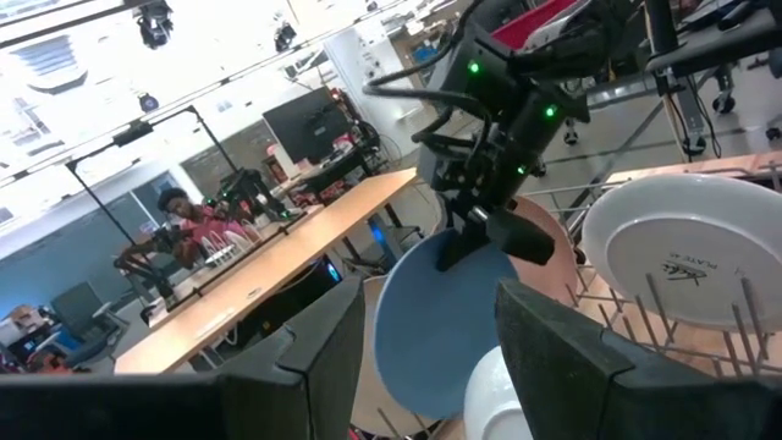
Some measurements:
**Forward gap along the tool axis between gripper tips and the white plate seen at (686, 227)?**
Approx. 22.4 centimeters.

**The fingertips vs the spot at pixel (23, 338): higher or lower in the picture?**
Higher.

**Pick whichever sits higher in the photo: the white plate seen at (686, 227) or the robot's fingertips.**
The white plate seen at (686, 227).

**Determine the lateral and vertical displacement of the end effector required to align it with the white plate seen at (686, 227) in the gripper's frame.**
Right: 24.2 centimeters, then down: 6.4 centimeters.

